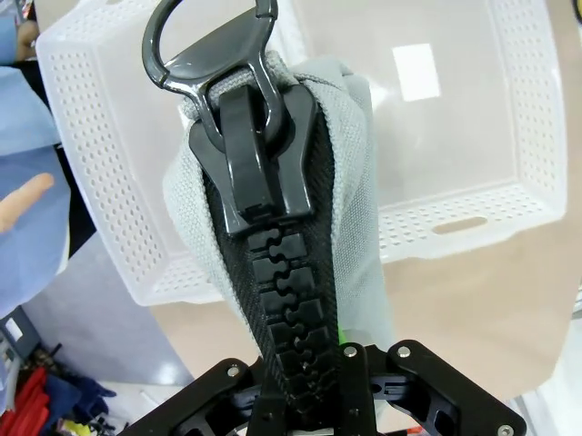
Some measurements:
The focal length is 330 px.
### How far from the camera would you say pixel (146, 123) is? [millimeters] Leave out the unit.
302

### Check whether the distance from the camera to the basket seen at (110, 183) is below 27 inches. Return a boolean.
True

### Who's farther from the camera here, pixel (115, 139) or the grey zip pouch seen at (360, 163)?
pixel (115, 139)

